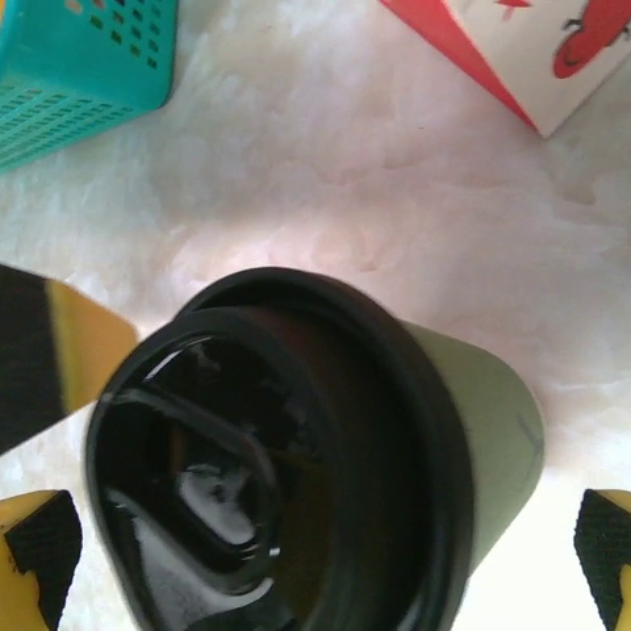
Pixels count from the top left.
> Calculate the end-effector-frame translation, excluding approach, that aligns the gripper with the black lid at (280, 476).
Left: 9 mm, then up: 7 mm.
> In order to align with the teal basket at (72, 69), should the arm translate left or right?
Left.
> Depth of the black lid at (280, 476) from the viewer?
92 mm.
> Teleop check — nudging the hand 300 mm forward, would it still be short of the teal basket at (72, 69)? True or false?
False.
